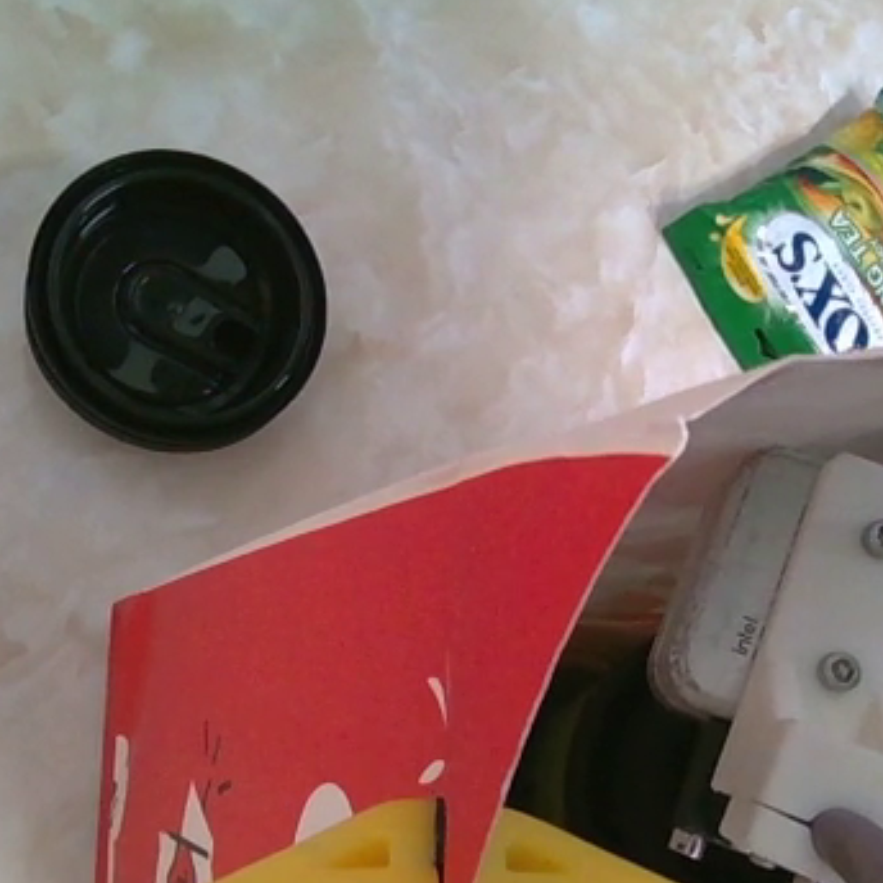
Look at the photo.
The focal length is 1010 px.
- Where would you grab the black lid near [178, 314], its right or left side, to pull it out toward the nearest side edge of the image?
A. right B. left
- B
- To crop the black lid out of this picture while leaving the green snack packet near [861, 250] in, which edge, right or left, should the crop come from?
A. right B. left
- B
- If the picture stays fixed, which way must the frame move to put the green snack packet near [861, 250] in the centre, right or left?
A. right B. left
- A
